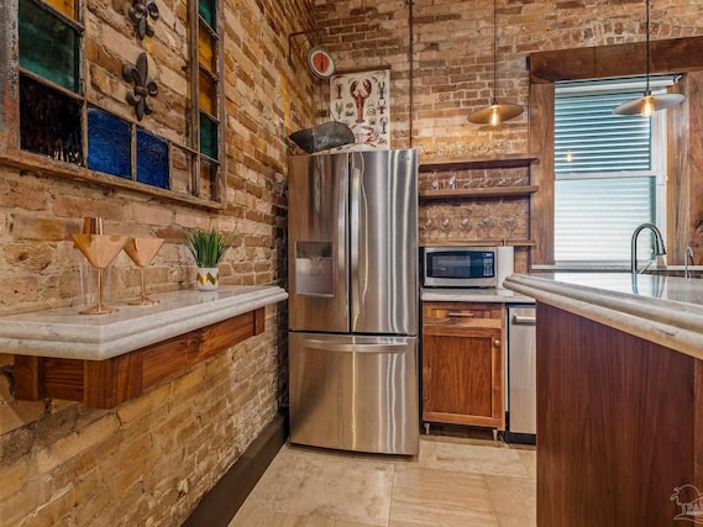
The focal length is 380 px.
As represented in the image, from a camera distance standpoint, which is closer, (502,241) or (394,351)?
(394,351)

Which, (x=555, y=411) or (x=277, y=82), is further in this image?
(x=277, y=82)

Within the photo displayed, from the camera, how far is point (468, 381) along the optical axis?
2509mm

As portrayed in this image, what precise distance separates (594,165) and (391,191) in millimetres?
2003

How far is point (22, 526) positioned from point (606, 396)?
1379mm

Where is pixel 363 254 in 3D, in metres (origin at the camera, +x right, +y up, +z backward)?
(0.08, 0.05, -2.34)

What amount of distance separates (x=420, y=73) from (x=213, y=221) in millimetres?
2466

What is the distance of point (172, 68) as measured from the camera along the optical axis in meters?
1.40

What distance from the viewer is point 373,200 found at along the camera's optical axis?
2.33 meters

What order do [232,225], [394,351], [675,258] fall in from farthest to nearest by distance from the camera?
[675,258]
[394,351]
[232,225]

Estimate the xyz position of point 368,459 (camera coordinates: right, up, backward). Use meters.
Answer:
(0.11, -1.22, -2.34)

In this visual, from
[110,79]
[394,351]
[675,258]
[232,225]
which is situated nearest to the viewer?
[110,79]

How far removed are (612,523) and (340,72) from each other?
3.45 meters

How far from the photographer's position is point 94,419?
107cm

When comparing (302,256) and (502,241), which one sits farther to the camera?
(502,241)

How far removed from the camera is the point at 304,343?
95.4 inches

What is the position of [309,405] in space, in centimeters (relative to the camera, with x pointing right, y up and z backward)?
(-27, -92, -242)

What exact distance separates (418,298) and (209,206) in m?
1.42

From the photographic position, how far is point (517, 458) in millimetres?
2350

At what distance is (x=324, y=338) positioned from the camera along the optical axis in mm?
2394

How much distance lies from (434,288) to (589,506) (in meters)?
2.03

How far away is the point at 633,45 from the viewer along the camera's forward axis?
2.99 m

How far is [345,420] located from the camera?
2373 millimetres
